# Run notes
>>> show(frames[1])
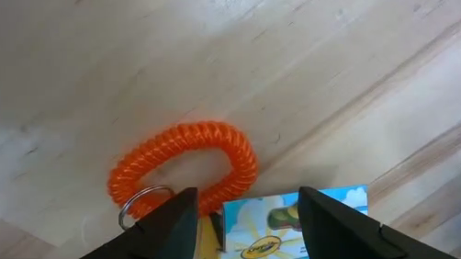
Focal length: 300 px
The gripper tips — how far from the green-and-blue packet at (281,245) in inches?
approximately 1.3 in
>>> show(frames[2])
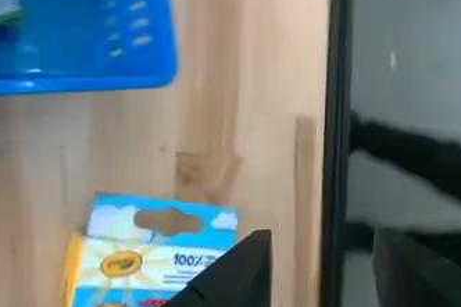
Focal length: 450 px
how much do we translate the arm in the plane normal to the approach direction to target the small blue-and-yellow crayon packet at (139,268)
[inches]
left: 2.8 in, then down: 2.0 in
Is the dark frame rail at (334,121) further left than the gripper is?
no
